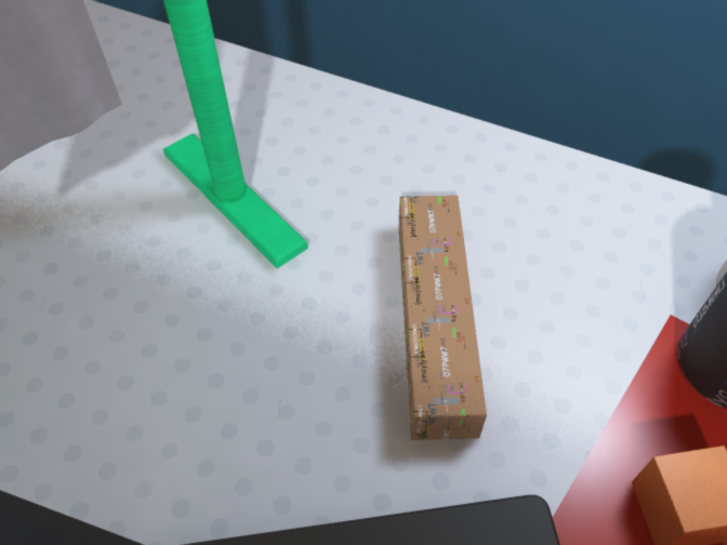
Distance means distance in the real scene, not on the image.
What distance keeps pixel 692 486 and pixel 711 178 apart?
565 mm

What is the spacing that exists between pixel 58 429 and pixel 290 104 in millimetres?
342

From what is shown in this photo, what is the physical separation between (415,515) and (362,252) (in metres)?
0.21

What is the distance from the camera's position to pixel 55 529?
0.33 meters

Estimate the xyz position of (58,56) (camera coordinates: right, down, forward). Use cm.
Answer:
(-16.1, -11.4, 37.0)

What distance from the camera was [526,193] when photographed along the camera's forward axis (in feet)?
1.88

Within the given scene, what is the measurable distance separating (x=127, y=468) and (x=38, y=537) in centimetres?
12.2

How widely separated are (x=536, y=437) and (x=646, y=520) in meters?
0.08

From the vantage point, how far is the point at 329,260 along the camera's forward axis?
21.02 inches

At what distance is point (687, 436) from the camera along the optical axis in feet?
1.47

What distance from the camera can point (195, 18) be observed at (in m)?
0.42

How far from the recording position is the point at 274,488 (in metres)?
0.43

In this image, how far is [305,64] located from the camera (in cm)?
99.8

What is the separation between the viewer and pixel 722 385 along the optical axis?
17.28 inches

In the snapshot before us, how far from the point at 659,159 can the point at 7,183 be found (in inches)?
28.24

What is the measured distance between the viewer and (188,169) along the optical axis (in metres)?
0.57

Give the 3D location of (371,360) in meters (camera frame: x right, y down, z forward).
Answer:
(0.006, 0.061, 0.482)

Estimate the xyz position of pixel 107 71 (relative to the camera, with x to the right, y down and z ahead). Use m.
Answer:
(-0.146, -0.114, 0.399)
